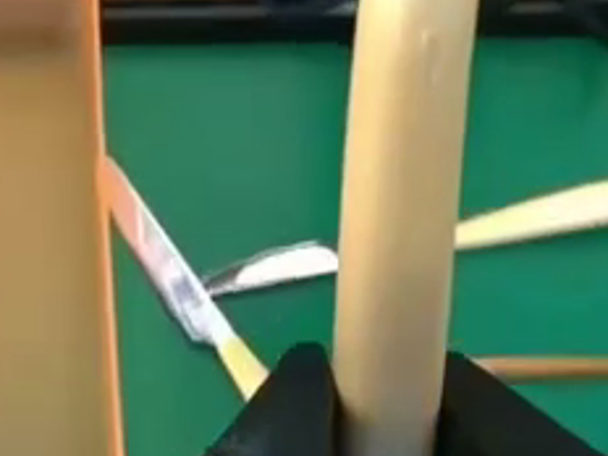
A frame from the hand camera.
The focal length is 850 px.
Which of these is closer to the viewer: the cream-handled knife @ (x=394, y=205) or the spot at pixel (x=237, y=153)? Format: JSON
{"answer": "cream-handled knife @ (x=394, y=205)"}
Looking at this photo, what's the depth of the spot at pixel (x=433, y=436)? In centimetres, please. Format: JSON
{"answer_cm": 9.0}
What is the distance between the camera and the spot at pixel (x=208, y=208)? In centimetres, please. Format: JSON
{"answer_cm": 37.8}
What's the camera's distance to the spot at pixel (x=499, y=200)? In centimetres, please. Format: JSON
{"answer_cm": 39.6}
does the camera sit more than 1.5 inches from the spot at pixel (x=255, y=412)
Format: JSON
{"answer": true}
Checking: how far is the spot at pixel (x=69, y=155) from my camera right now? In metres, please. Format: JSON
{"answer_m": 0.379}
